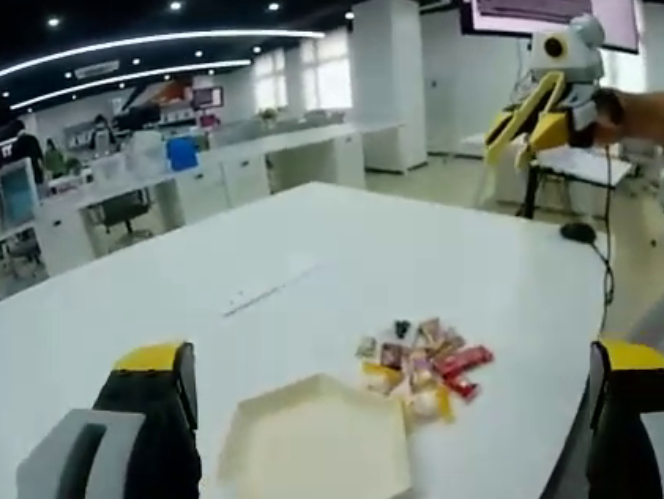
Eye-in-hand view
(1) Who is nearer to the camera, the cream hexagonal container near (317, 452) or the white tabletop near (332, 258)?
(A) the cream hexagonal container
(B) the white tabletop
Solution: (A) the cream hexagonal container
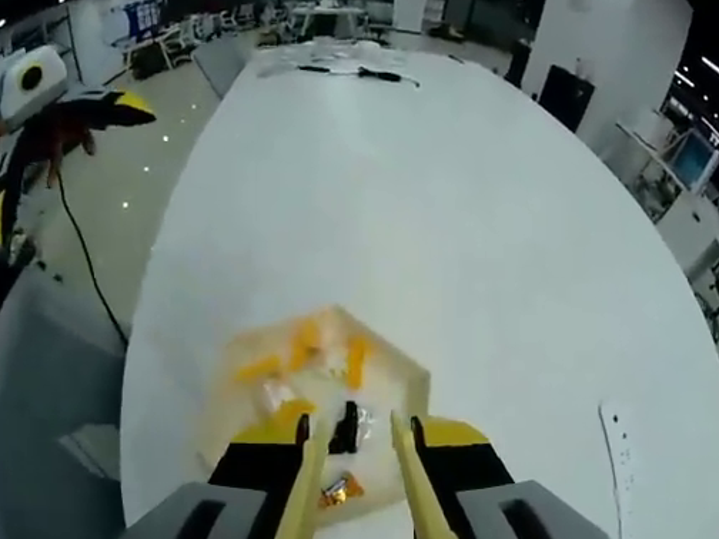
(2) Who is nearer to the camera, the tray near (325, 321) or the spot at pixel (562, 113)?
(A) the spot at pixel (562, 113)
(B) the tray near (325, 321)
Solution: (B) the tray near (325, 321)
